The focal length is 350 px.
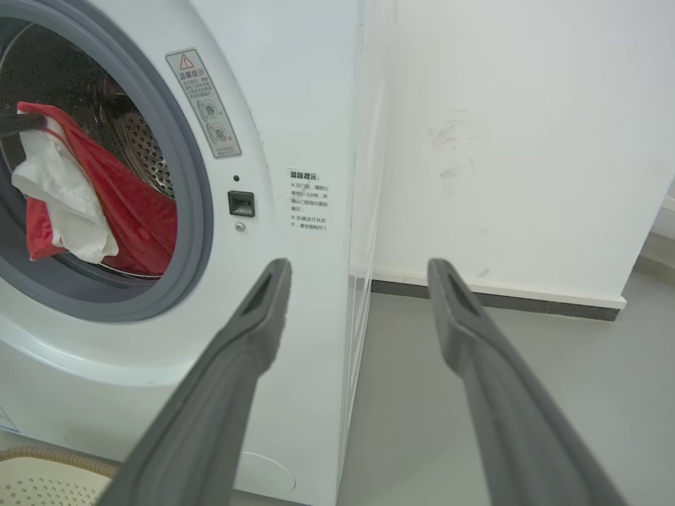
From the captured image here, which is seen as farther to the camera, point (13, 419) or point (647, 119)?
point (647, 119)

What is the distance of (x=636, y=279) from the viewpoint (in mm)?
1070

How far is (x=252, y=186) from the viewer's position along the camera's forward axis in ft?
0.968

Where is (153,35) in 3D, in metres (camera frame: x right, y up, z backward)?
(-0.135, 0.159, -0.253)

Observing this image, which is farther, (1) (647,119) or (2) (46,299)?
(1) (647,119)

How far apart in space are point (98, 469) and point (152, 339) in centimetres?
17.2

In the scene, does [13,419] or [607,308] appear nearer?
[13,419]

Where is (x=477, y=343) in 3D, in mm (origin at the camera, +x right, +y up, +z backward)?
(33, -21, -80)

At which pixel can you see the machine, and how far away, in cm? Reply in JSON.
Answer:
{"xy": [299, 106], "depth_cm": 23.9}

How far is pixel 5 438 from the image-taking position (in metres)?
0.596

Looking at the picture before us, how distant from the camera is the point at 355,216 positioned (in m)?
0.288

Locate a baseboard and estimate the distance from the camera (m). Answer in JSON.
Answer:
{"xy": [524, 303], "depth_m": 0.920}

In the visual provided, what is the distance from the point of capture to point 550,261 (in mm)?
856

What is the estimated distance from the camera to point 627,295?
39.49 inches

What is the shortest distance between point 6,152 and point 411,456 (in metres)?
0.741

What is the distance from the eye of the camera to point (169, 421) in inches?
2.44

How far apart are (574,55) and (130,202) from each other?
0.823m

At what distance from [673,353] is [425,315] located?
0.614 m

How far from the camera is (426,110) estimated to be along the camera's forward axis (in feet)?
2.516
